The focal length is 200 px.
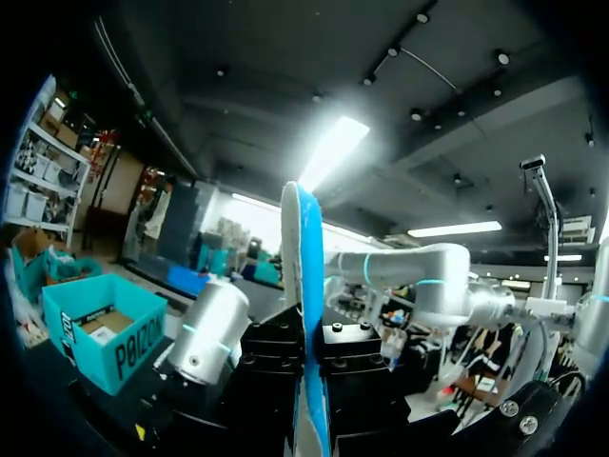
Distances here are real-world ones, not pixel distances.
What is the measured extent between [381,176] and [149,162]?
463.3 centimetres

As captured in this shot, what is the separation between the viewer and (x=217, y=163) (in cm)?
418.9

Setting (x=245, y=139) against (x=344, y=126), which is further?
(x=245, y=139)

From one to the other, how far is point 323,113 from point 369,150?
0.846 meters

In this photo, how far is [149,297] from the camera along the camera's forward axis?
532 mm

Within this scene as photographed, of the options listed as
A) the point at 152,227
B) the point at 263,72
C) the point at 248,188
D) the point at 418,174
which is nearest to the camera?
the point at 263,72

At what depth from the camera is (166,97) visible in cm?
193.0

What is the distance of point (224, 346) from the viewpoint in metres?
0.299

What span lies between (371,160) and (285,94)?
152.2 centimetres

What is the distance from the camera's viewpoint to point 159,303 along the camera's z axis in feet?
1.784

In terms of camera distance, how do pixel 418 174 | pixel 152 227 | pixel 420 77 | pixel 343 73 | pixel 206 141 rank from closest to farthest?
pixel 420 77, pixel 343 73, pixel 418 174, pixel 152 227, pixel 206 141

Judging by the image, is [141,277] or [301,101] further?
[301,101]

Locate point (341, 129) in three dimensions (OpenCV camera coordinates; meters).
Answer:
(0.274, -0.935, 1.621)

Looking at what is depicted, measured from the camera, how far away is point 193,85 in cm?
187.5

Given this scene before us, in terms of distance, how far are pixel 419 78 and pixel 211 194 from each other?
4.937 m

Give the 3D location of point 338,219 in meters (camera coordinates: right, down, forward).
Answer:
(0.637, -0.340, 4.592)

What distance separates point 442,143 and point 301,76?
1.615 meters

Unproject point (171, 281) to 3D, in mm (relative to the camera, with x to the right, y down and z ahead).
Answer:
(-1017, 345, 1192)

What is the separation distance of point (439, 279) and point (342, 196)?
3.335 m

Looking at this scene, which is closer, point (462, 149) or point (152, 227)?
point (462, 149)

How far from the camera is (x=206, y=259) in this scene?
69.80 inches

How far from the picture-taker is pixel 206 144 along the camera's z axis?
3.420m

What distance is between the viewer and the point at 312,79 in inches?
65.43
